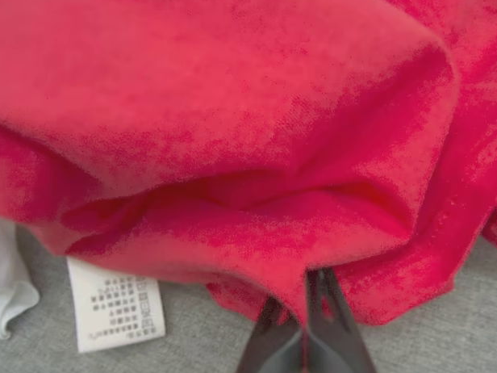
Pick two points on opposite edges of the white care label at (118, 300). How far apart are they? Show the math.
Real size ≈ 2.6 cm
Opposite edges: (74, 306), (159, 295)
Size in the image = √((159 − 74)² + (306 − 295)²) = 86 px
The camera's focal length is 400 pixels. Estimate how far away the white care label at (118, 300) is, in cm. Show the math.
Distance = focal length × real size / size in the image = 400 × 2.6 / 86 = 12.1 cm
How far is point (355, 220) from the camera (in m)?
0.104
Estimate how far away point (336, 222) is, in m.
0.102
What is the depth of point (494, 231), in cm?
10.8
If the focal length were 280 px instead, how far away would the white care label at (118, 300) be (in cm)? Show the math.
Distance = focal length × real size / size in the image = 280 × 2.6 / 86 = 8.5 cm
